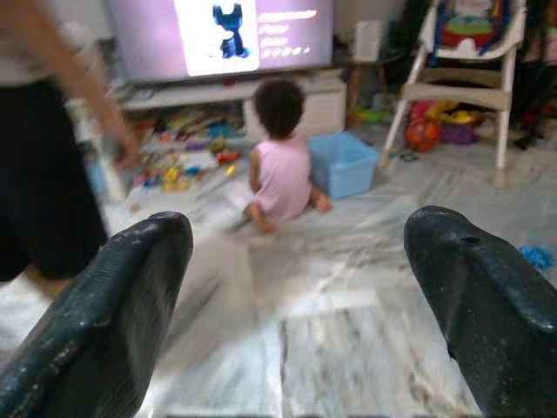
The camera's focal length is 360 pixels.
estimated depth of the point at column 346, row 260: 122.2 cm
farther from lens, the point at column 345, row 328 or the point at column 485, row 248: The point at column 345, row 328
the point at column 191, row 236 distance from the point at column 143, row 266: 3.5 cm
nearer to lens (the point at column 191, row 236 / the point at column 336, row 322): The point at column 191, row 236
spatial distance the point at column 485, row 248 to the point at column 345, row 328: 99.9 cm
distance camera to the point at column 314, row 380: 88.8 cm
